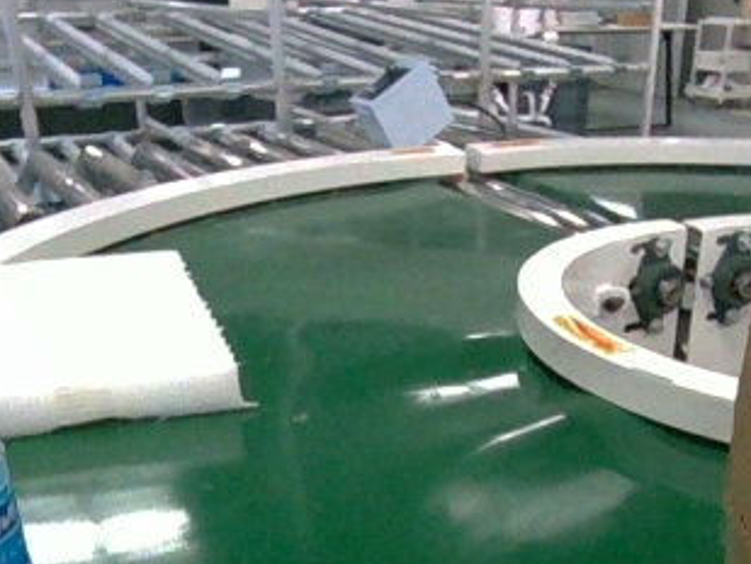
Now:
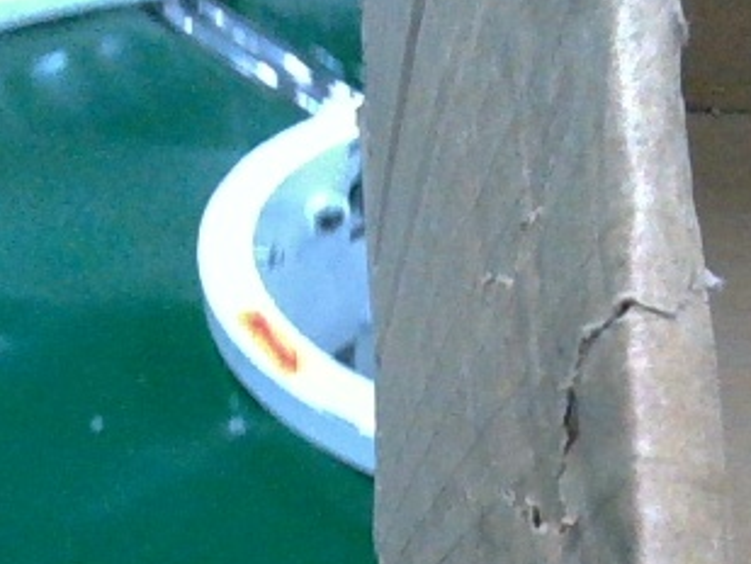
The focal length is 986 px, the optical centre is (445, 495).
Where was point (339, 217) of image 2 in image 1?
[619, 302]
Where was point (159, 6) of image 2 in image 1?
[453, 180]
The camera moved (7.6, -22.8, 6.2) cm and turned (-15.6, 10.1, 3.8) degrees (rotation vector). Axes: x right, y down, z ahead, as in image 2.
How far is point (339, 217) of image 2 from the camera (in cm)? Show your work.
Match in image 1: (619, 302)
Lens distortion: small
With the camera's turn undone = (619, 302) rotated by (15.6, -10.1, -3.8) degrees = (427, -2)
Disparity in y = -2 - 217 = -219 px
Pixels from centre = -2 - 495 = -497 px
Depth = (focal length * move down - pixels from centre * move ahead) / disparity = (986 * (-22.8) - (-497) * 6.2) / (-219) = (-22480.8 - (-3081.4)) / (-219) = -19399.4 / (-219) = 88.6 cm
